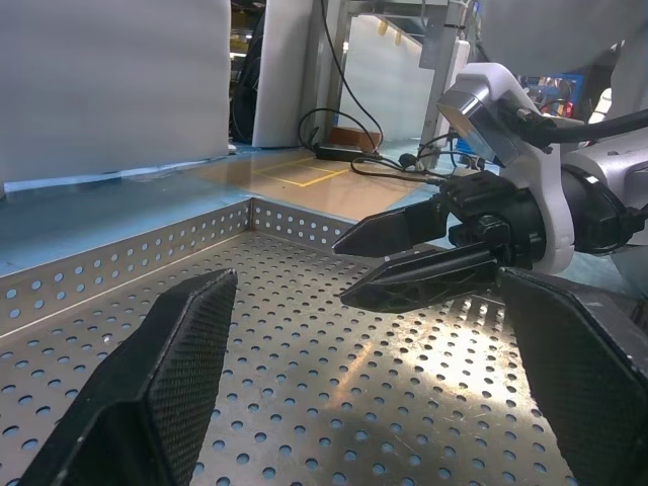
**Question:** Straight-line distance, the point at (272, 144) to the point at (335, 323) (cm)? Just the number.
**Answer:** 74.0

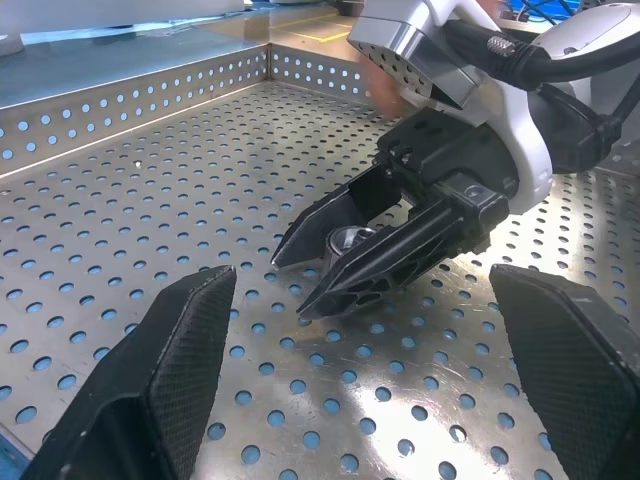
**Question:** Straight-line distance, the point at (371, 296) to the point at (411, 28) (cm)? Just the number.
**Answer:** 10.3

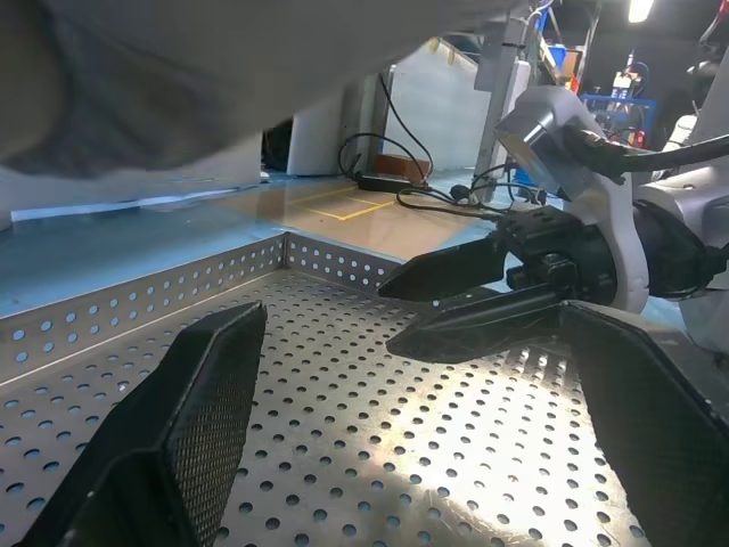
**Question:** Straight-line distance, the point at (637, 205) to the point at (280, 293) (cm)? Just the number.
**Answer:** 28.6

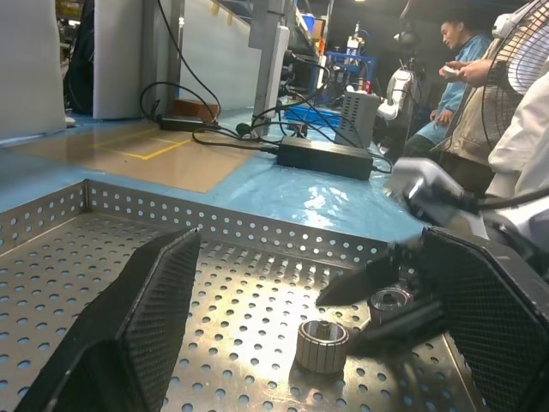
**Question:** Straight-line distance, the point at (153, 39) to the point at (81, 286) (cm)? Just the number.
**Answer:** 76.2

